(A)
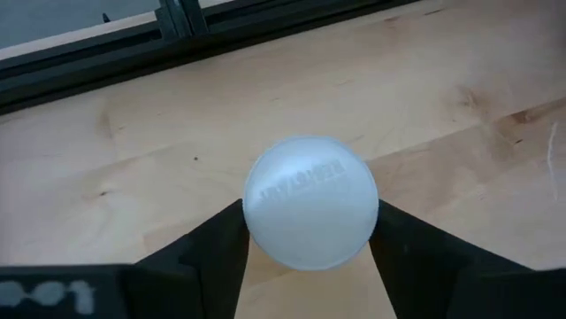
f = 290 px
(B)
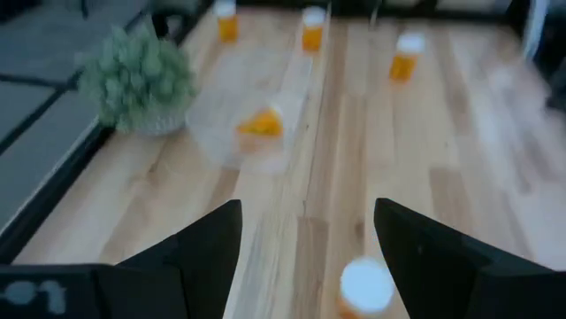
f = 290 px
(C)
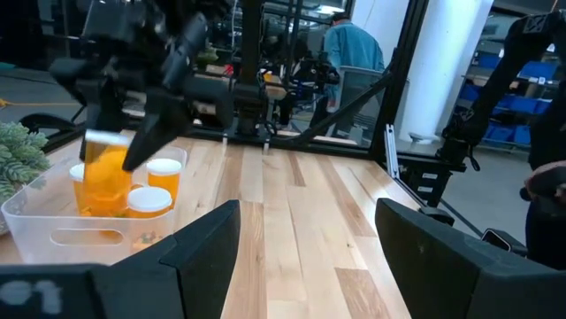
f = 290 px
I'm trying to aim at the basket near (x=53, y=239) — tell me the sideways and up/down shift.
Shift it 21.7 cm to the left and 9.4 cm down.
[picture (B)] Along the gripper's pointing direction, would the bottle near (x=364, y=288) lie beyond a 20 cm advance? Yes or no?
no
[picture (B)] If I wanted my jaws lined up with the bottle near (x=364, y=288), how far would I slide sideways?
6.0 cm to the right.
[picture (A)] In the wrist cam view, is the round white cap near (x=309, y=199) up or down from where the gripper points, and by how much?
About 1.3 cm up.
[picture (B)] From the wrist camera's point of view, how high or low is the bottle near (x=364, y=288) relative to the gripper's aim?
13.6 cm down relative to the gripper axis.
